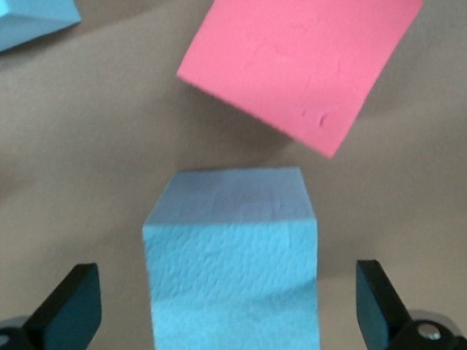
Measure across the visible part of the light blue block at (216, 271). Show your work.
Physical size ≈ 5.8 cm
Edge pixels: (149, 274), (315, 269)
Size in pixels = √((315 − 149)² + (274 − 269)²) = 166 px
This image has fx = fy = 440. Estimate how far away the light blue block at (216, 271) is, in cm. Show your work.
Depth = focal length × physical size ÷ size in pixels = 440 × 5.8 ÷ 166 = 15.4 cm
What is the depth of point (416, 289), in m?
0.215
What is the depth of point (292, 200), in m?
0.168
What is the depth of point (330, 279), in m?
0.215
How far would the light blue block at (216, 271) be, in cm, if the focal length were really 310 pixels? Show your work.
Depth = focal length × physical size ÷ size in pixels = 310 × 5.8 ÷ 166 = 10.8 cm
